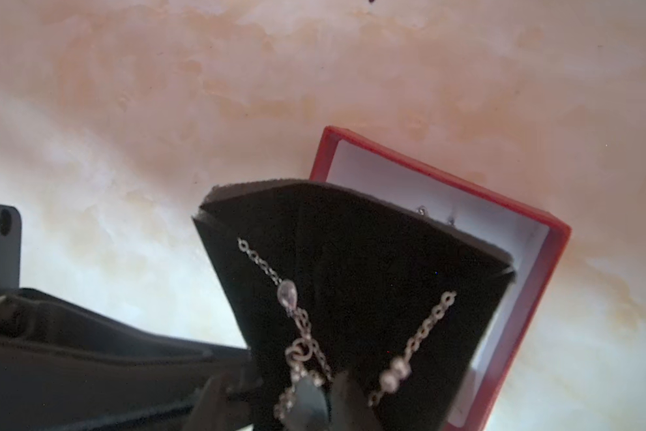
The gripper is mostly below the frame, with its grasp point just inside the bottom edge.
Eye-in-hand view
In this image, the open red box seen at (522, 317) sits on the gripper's right.
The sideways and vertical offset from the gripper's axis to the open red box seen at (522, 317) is 9 centimetres right and 3 centimetres down.
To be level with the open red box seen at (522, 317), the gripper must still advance 5 centimetres.
